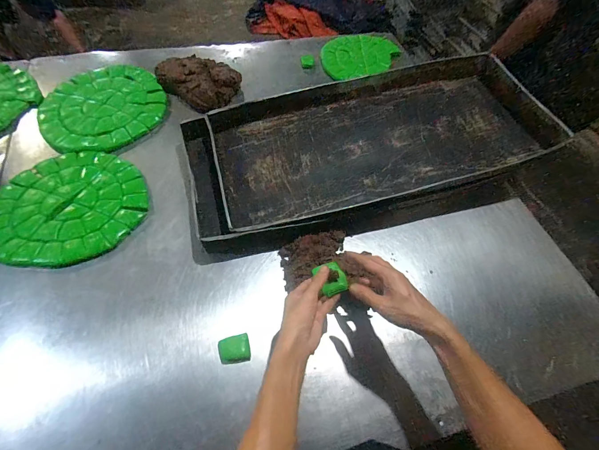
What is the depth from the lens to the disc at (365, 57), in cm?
106.2
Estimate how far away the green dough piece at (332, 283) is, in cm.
51.9
